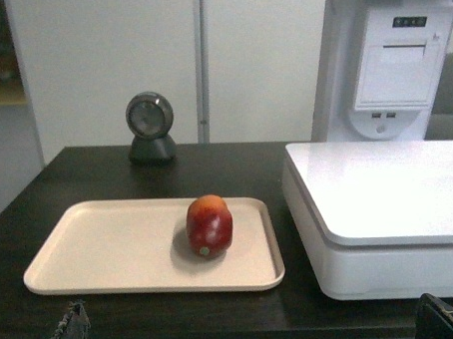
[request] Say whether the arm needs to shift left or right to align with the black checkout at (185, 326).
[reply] left
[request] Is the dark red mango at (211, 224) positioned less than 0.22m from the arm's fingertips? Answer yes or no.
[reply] No.
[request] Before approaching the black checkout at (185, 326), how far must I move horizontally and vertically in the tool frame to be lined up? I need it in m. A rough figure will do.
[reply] left by 0.04 / down by 0.22
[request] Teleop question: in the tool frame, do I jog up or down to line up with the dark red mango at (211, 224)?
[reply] down
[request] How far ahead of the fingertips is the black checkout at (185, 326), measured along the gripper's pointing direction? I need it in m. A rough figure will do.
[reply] 0.23
